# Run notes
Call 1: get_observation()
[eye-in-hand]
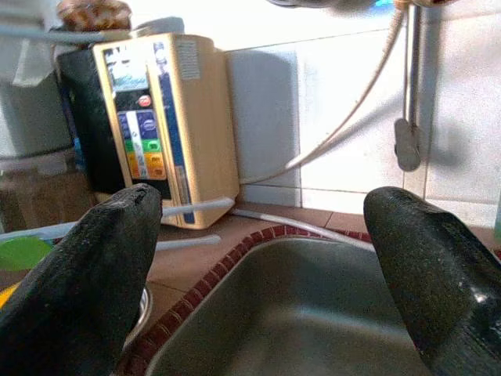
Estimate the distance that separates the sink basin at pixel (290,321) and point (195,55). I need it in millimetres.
427

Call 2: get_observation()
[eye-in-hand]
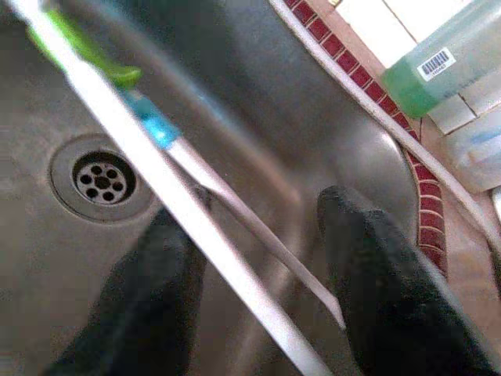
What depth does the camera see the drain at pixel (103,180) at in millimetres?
290

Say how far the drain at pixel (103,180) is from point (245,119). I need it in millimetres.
161

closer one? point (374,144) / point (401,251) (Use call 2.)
point (401,251)

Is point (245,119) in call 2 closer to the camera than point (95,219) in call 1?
no

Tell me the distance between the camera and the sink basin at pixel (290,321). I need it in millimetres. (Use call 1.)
502

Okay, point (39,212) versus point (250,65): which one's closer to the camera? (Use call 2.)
point (39,212)

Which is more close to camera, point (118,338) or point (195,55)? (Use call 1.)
point (118,338)

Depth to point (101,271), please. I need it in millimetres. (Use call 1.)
63

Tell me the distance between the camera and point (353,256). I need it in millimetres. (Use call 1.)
448

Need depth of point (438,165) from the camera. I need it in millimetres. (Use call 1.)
448

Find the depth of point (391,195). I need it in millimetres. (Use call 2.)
276

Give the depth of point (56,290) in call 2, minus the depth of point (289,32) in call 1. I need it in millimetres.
-256

